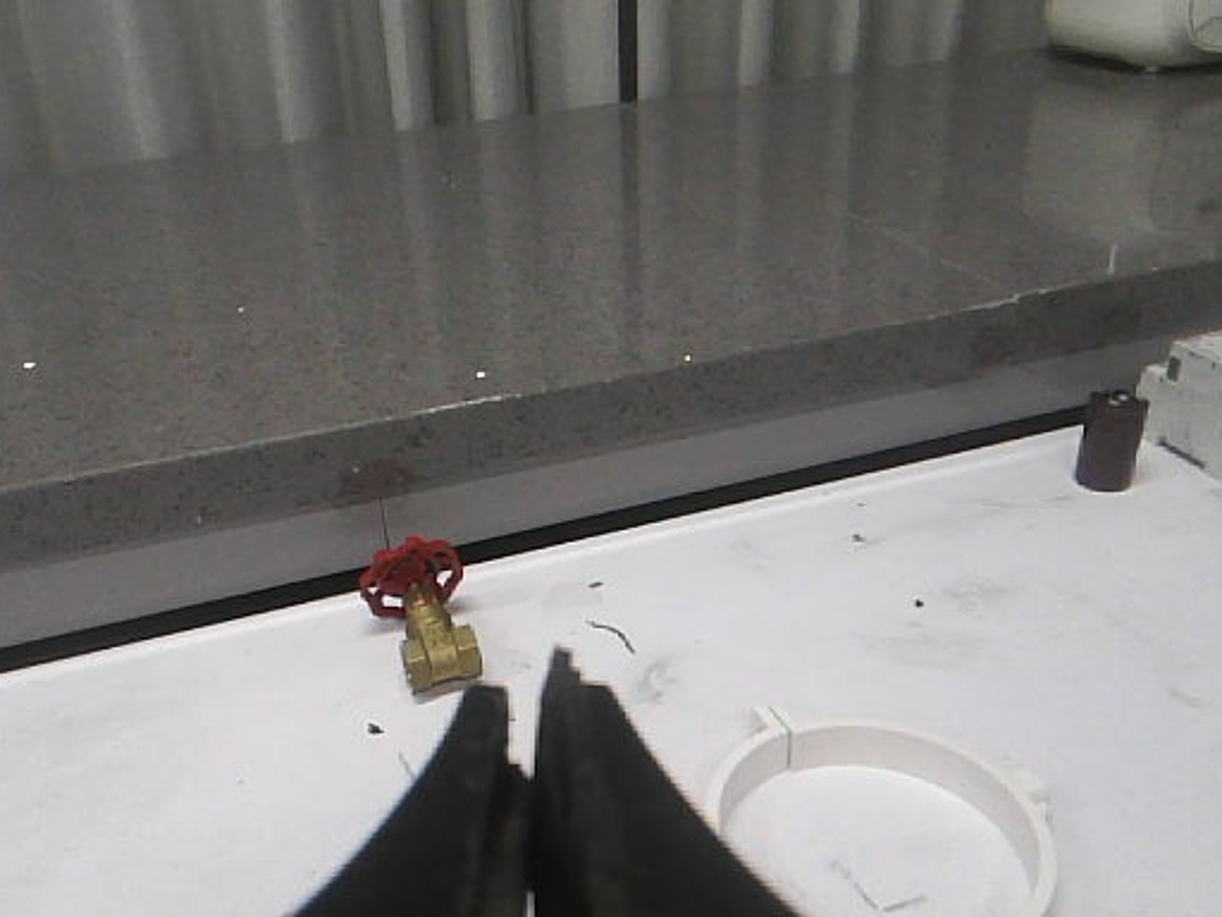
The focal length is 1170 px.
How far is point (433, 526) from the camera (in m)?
0.63
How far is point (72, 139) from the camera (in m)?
1.08
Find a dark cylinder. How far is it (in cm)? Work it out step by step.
Position in the image: (1118, 416)
Opposite edges: (1100, 491), (1120, 390)
Span in the image = √((1120 − 1100)² + (491 − 390)²) = 103 px
True span ≈ 5.7 cm
Distance from the camera = focal length × true span ÷ span in the image = 1170 × 5.7 ÷ 103 = 64.7 cm
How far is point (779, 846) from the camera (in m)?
0.45
